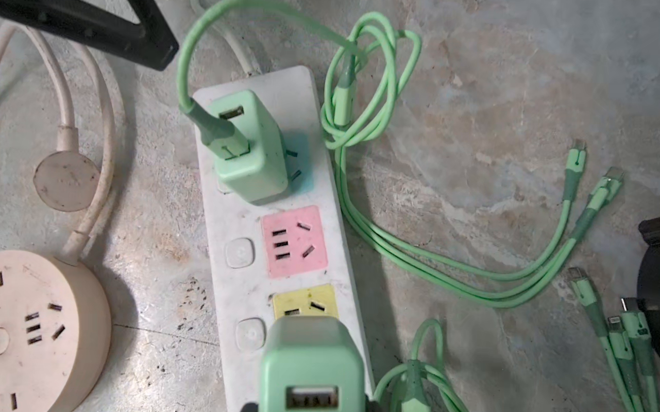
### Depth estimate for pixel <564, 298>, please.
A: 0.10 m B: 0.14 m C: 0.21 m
C: 0.21 m

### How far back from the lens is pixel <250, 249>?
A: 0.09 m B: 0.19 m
B: 0.19 m

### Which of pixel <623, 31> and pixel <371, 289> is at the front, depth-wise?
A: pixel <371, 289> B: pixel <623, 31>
A: pixel <371, 289>

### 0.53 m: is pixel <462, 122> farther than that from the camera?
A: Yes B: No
B: No

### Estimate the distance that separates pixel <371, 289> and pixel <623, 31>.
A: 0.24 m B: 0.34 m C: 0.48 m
A: 0.24 m

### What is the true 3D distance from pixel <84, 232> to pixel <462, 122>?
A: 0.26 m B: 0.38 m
A: 0.26 m

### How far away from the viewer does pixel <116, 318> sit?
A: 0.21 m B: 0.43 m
A: 0.21 m

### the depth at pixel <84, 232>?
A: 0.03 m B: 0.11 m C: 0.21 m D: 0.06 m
C: 0.21 m

